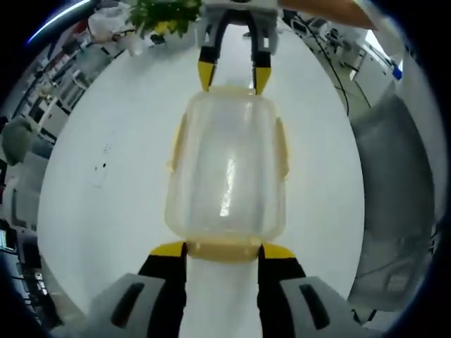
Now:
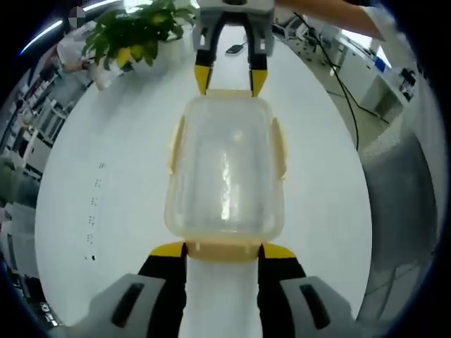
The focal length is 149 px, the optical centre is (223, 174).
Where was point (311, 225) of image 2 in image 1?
[294, 142]
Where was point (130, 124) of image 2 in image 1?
[160, 75]
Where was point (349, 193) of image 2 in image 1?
[332, 133]
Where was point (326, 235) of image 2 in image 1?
[309, 155]
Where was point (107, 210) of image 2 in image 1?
[130, 127]
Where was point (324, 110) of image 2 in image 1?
[317, 79]
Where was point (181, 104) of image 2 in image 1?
hidden
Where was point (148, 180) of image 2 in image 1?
[170, 104]
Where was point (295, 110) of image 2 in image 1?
[290, 75]
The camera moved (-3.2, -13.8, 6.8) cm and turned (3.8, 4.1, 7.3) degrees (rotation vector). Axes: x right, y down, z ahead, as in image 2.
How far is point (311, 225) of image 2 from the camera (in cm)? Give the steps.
Match in image 1: (294, 142)
Lens distortion: too large to triangulate
Depth by eye ≈ 19.6 cm
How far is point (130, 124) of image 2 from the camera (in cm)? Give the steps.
Match in image 1: (160, 75)
Lens distortion: too large to triangulate
Depth by eye ≈ 30.5 cm
